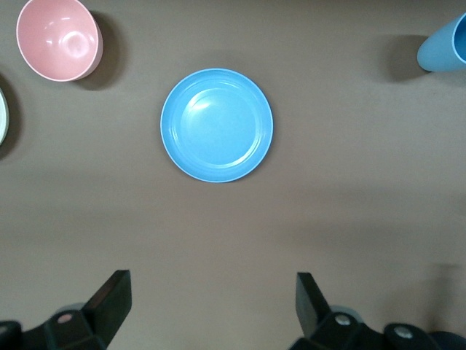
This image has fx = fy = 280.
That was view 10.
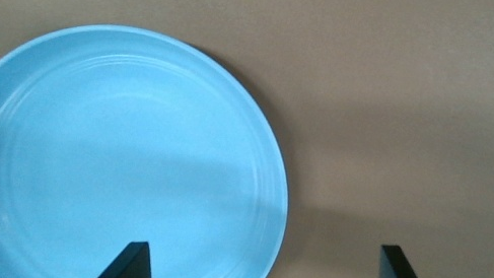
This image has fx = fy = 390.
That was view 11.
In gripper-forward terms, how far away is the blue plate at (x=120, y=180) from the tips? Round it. 9 cm.
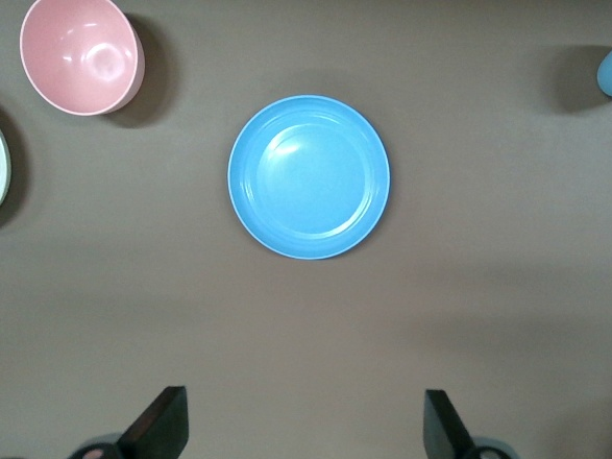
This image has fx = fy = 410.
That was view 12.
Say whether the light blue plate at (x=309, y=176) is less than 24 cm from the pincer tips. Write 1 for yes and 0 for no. 0
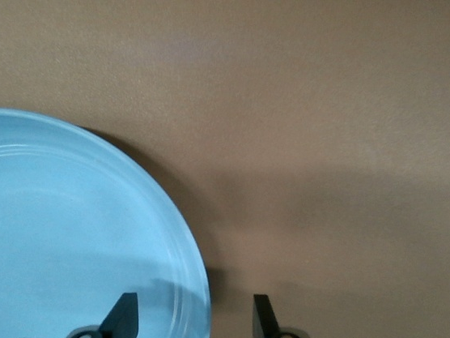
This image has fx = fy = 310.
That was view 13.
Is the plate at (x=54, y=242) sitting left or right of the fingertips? Left.
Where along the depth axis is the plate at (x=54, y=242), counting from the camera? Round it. 17 cm.
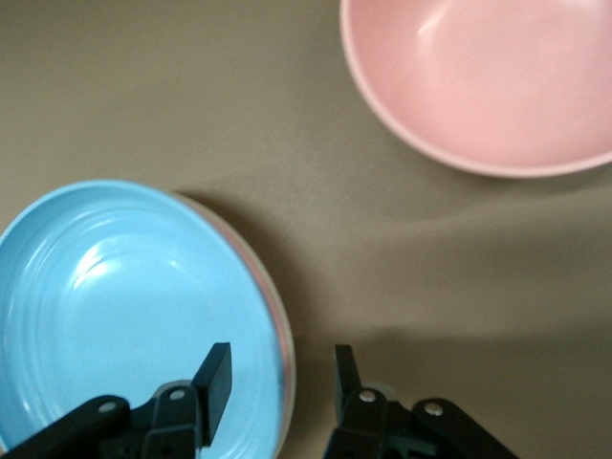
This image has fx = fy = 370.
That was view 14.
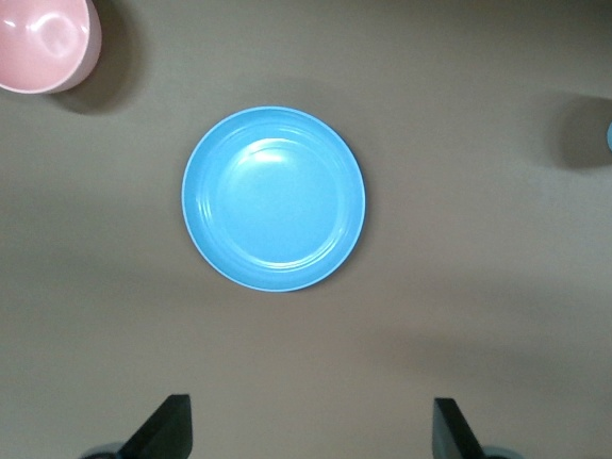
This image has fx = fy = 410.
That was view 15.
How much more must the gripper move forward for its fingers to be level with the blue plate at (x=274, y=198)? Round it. 31 cm.
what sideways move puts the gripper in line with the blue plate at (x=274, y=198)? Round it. Left: 6 cm.
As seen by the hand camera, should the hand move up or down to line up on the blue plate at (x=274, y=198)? Up.
